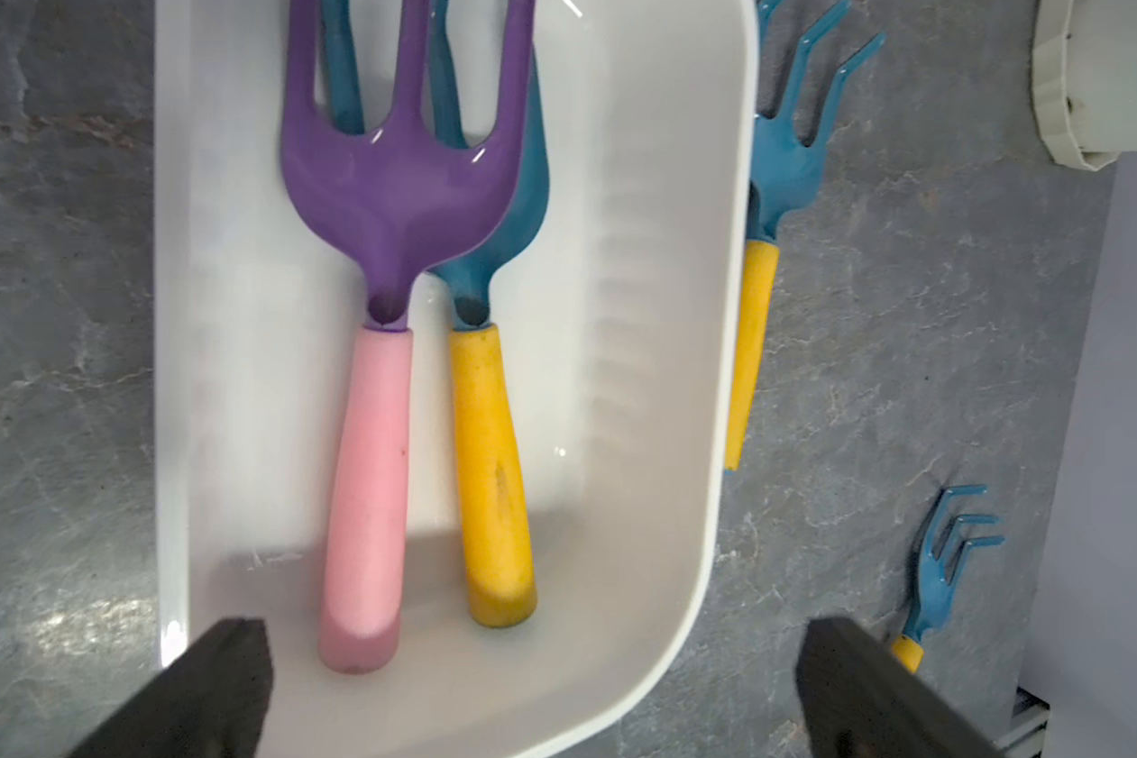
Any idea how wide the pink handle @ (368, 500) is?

0.9 inches

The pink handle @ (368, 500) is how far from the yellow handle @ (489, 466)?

1.7 inches

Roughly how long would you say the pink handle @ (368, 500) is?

3.9 inches

